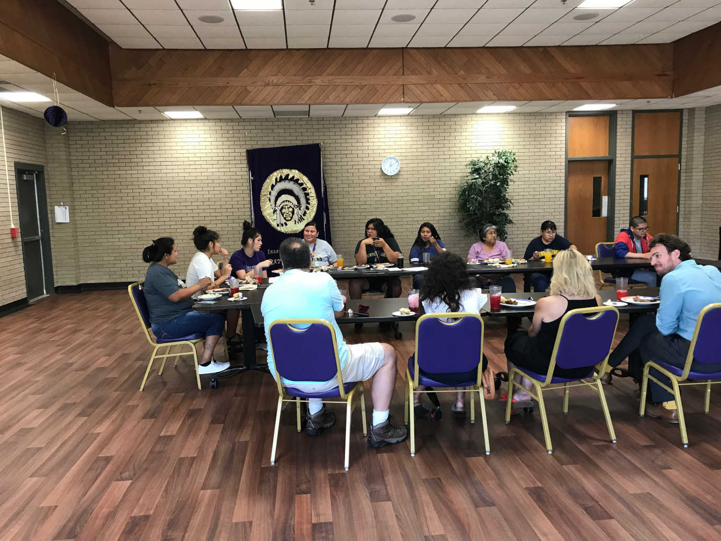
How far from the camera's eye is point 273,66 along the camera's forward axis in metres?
8.62

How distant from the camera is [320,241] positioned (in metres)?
7.26

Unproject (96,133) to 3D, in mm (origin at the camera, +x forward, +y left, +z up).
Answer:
(10281, 4933, 2557)

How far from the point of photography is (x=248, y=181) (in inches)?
417

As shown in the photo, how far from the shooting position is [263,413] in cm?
430

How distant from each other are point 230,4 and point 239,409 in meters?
4.78

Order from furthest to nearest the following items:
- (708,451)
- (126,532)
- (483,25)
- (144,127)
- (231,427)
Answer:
(144,127), (483,25), (231,427), (708,451), (126,532)

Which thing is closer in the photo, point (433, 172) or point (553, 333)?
point (553, 333)

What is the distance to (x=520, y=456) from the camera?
3.45 metres

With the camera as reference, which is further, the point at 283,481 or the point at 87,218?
the point at 87,218

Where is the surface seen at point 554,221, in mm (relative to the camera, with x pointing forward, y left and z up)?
(11195, -3948, 988)

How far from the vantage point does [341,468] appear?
338 centimetres

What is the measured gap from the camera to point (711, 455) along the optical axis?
132 inches

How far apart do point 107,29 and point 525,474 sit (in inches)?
288

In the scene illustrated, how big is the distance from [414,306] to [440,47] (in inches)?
236

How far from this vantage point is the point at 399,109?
9.90 m

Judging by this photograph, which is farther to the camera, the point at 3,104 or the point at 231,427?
the point at 3,104

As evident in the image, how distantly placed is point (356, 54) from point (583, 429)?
684 centimetres

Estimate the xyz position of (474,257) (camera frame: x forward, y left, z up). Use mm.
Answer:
(7359, -1526, 175)

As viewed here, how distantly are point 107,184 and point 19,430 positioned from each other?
7323mm

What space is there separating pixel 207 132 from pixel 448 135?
4644 millimetres

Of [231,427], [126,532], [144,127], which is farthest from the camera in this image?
[144,127]

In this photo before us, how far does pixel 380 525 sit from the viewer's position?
9.10 ft
